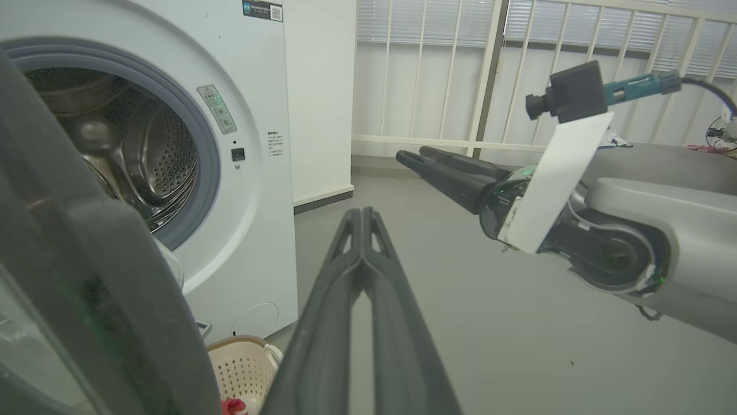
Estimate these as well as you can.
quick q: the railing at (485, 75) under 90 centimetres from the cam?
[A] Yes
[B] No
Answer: [B] No
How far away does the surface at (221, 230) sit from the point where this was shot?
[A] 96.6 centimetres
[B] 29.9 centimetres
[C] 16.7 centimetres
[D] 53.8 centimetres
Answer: [D] 53.8 centimetres
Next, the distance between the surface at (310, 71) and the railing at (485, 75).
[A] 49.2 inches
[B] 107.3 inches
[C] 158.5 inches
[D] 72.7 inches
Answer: [A] 49.2 inches
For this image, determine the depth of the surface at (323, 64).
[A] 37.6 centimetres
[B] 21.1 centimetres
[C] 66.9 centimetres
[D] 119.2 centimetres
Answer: [D] 119.2 centimetres
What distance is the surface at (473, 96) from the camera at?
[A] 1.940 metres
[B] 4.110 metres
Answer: [A] 1.940 metres
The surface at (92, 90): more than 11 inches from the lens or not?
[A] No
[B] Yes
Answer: [B] Yes
